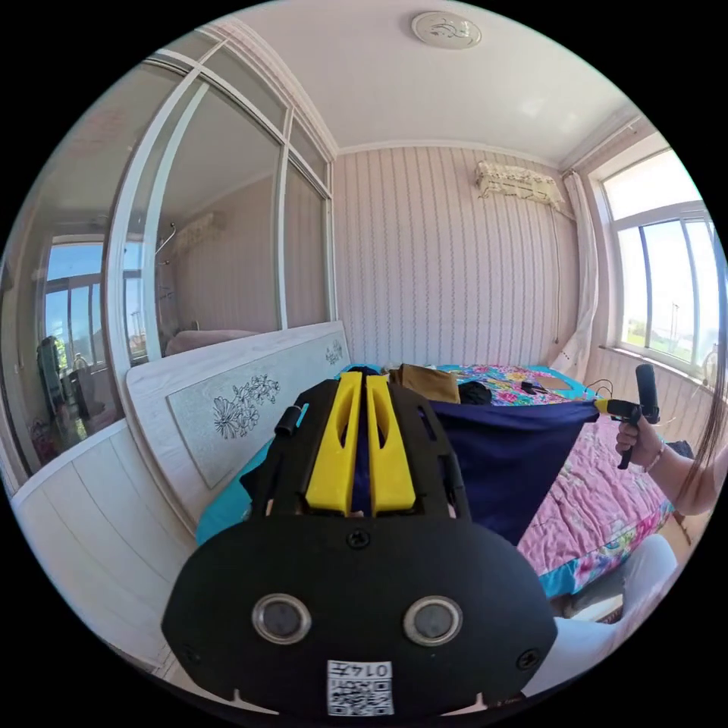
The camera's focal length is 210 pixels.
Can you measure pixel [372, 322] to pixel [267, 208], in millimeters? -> 1412
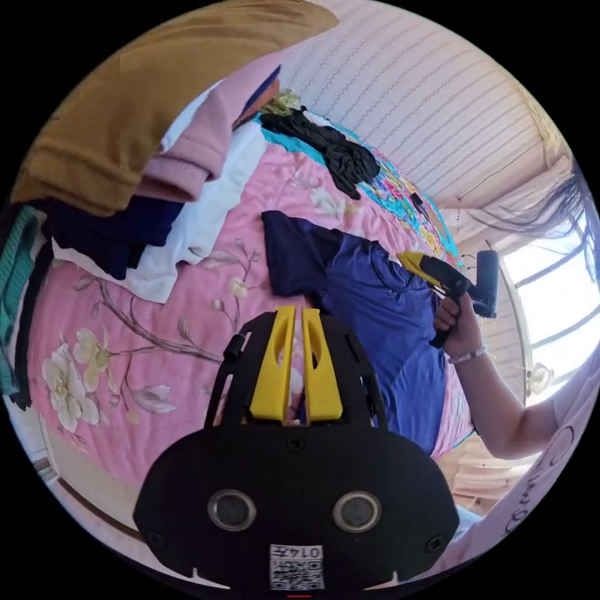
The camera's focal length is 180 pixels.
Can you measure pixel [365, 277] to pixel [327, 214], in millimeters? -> 167
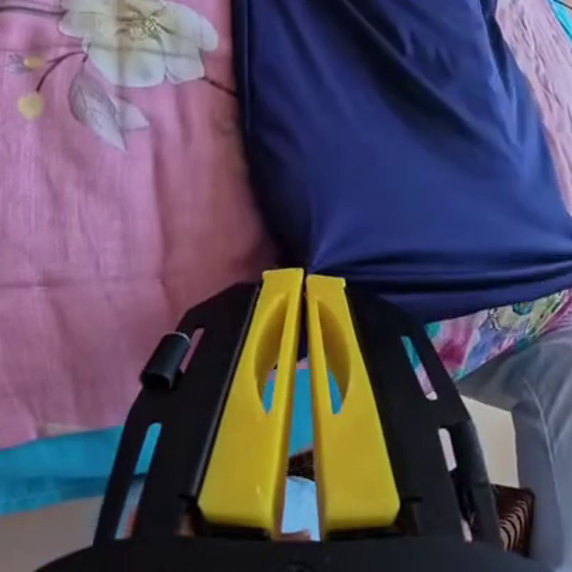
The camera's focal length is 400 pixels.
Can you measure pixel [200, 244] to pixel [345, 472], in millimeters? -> 161
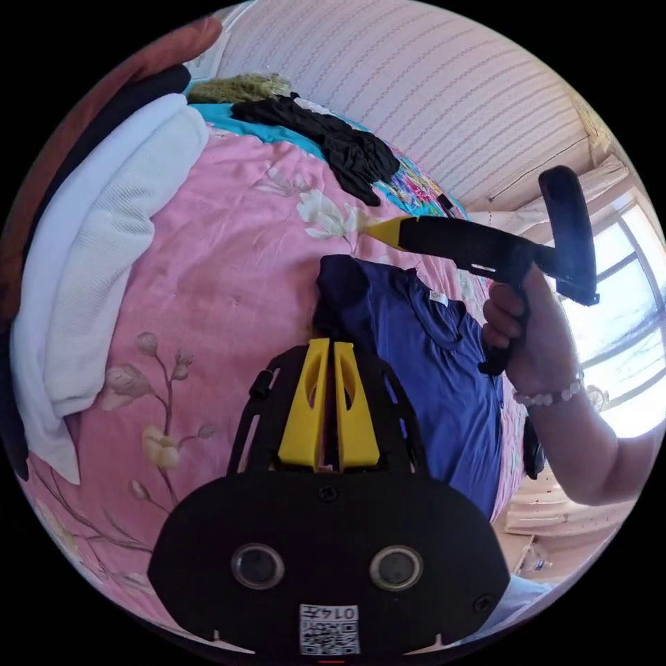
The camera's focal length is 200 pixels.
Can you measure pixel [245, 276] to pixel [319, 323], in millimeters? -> 80
